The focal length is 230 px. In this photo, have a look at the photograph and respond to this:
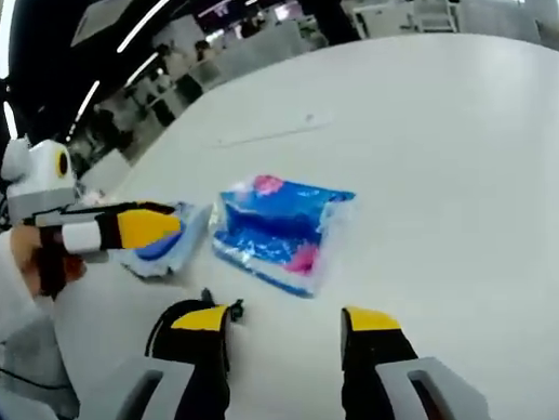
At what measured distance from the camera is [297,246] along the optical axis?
199mm

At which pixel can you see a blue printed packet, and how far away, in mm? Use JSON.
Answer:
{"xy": [278, 230], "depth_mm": 210}

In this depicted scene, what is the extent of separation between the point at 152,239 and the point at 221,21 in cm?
379.2

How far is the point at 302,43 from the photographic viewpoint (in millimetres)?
802

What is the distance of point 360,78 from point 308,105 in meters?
0.134

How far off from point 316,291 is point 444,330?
0.104m

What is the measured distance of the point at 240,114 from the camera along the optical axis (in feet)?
1.678

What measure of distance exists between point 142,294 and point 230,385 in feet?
0.607

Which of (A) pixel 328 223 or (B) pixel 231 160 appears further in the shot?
(B) pixel 231 160

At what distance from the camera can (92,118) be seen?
10.416 feet

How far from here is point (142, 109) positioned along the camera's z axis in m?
3.571

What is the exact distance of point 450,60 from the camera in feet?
1.045

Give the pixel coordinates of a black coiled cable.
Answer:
(169,312)

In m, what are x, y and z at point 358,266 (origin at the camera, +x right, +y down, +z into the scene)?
(0.062, 0.045, 0.169)

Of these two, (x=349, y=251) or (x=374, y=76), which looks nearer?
(x=349, y=251)

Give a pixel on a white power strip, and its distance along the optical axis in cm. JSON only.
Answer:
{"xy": [273, 129], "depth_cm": 38.1}

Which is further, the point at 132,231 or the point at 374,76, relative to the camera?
the point at 374,76

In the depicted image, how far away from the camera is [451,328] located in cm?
10.5

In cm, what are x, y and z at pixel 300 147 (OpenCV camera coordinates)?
(2.8, -8.6, 30.7)

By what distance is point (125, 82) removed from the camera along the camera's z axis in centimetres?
322.1
